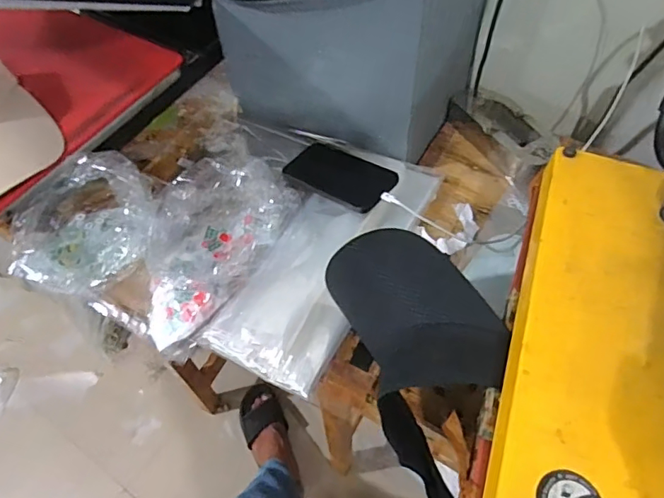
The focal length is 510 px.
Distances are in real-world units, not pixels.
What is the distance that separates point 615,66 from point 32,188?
79.6 cm

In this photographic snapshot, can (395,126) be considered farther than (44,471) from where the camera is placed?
No

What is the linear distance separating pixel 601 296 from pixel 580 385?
0.085m

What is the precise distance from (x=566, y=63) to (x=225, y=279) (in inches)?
22.65

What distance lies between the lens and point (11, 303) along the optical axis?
154.9 centimetres

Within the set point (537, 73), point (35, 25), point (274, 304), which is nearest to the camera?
point (274, 304)

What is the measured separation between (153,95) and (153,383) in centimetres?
88.9

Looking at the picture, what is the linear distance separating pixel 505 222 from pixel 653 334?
309 mm

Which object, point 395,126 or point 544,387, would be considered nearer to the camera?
point 544,387

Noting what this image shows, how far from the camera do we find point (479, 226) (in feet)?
2.282

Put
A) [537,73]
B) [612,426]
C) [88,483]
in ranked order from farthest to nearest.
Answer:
[88,483]
[537,73]
[612,426]

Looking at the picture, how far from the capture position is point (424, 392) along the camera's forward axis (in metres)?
0.564

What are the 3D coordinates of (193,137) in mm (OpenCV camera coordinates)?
(-223, -179, 816)

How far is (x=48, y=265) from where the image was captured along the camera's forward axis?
660 millimetres

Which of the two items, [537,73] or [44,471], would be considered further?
[44,471]

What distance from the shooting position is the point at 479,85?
31.58 inches

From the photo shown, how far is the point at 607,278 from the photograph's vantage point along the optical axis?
16.96 inches

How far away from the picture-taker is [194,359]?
1.186 m

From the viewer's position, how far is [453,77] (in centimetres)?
78.1

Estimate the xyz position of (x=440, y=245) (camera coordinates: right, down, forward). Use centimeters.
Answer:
(14.1, -0.5, 66.5)

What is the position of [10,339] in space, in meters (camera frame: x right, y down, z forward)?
(-0.954, 0.269, 1.505)

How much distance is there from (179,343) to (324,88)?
394 millimetres

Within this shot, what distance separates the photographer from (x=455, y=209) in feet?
2.308
